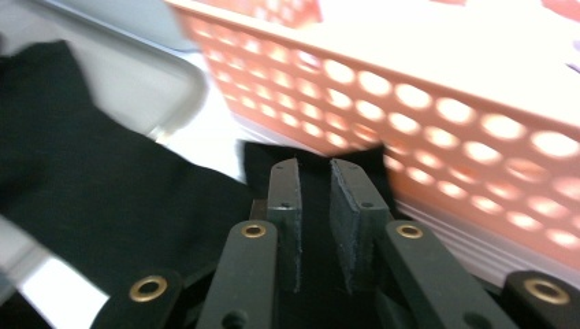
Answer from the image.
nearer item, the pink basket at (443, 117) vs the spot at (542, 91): The pink basket at (443, 117)
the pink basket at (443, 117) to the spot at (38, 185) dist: 22.4 centimeters
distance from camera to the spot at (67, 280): 15.1 centimeters
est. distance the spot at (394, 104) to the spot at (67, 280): 17.9 centimeters
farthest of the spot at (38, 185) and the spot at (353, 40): The spot at (353, 40)
